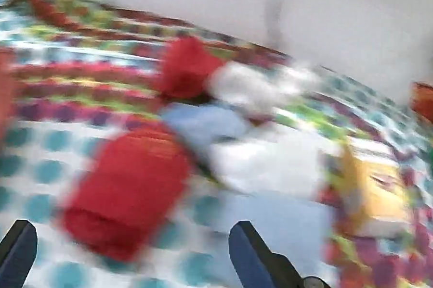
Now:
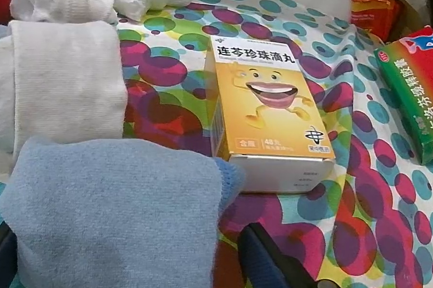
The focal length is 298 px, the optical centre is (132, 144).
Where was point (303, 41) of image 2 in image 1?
[385, 131]
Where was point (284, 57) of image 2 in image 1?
[386, 156]
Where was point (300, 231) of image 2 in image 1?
[389, 259]
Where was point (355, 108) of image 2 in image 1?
[414, 183]
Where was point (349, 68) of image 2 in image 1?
[414, 155]
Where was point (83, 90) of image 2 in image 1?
[308, 177]
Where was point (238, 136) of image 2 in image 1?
[371, 206]
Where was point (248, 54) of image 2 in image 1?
[369, 153]
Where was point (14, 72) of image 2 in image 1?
[284, 164]
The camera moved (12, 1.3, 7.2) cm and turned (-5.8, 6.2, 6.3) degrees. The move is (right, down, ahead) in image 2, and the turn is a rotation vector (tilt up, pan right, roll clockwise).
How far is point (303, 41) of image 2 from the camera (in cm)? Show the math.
In image 1: (385, 131)
Lens distortion: too large to triangulate
Estimated depth ≈ 21.6 cm
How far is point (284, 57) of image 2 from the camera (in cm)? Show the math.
In image 1: (386, 156)
Lens distortion: too large to triangulate
Estimated depth ≈ 14.5 cm
